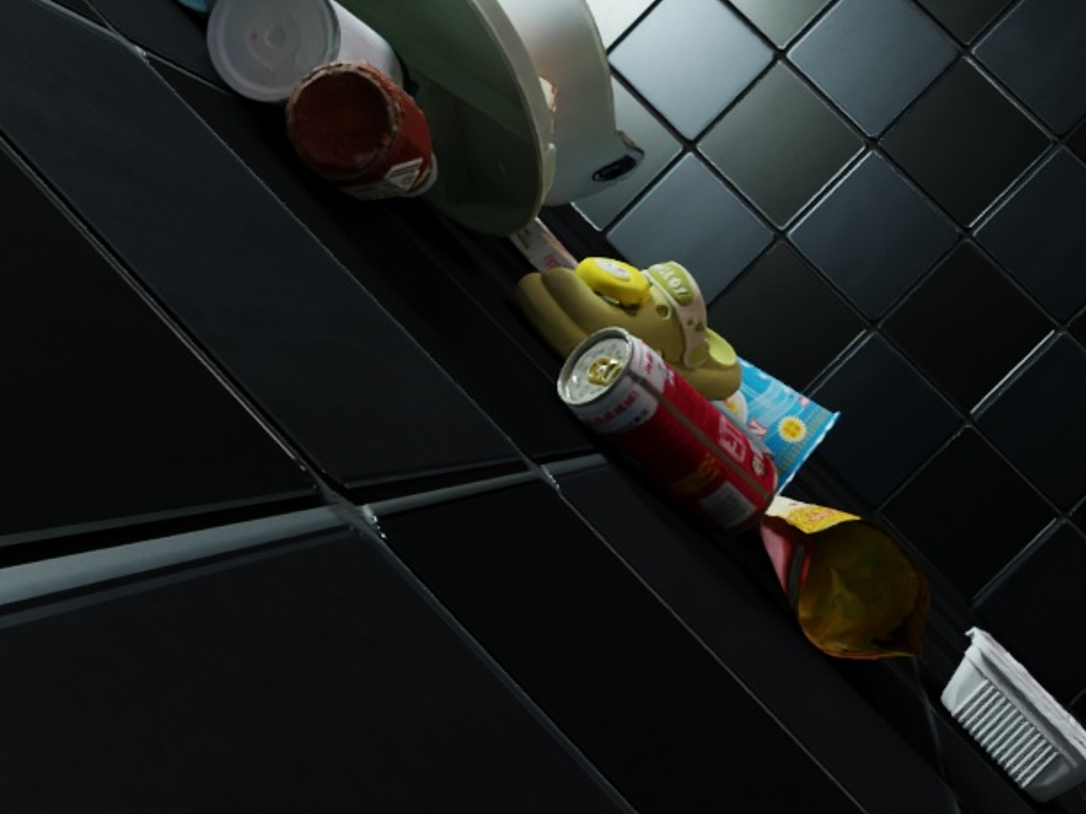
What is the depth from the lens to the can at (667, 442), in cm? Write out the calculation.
Edges: (573, 349), (764, 514)
Real size parallel to the image plane ~ 13.6 cm
Size in pixels = sqrt((764 - 573)**2 + (514 - 349)**2) = 252 px
Focal length ~ 1630 px
Distance from the camera = focal length * real size / size in pixels = 1630 * 13.6 / 252 = 88.0 cm
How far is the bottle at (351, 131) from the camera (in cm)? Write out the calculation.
Edges: (286, 134), (431, 135)
Real size parallel to the image plane ~ 7.6 cm
Size in pixels = sqrt((431 - 286)**2 + (135 - 134)**2) = 145 px
Distance from the camera = focal length * real size / size in pixels = 1630 * 7.6 / 145 = 85.4 cm
